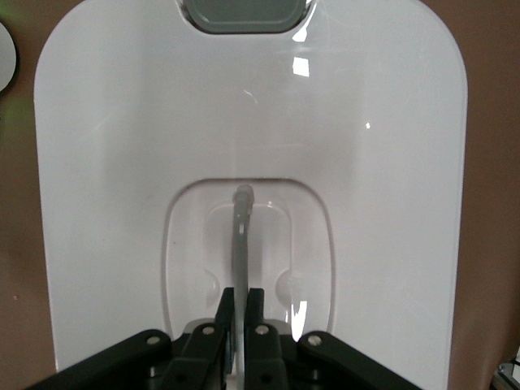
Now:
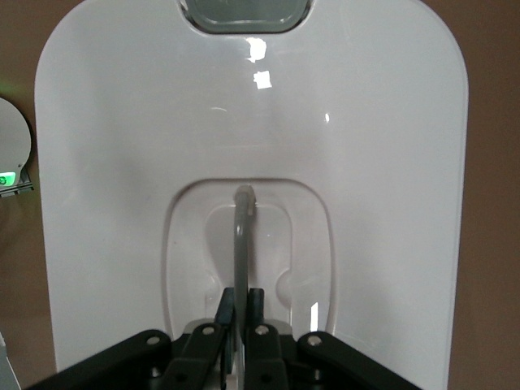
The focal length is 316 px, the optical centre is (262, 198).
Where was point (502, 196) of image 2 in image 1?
hidden
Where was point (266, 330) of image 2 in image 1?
on the gripper
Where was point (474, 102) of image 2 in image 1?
hidden
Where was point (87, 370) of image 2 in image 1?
on the gripper
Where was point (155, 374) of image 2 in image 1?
on the gripper
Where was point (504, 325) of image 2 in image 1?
hidden
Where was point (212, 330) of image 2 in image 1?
on the gripper
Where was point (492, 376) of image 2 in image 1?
out of view
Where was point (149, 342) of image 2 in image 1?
on the gripper
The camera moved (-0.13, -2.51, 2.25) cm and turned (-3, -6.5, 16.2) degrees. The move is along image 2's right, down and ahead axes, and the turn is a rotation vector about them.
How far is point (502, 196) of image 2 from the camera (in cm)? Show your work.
Same point in image 1: hidden, so can't triangulate
Depth by eye ≈ 49.8 cm
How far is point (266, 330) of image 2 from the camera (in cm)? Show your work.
Same point in image 1: it moves with the camera, so can't triangulate
Depth by eye ≈ 11.8 cm
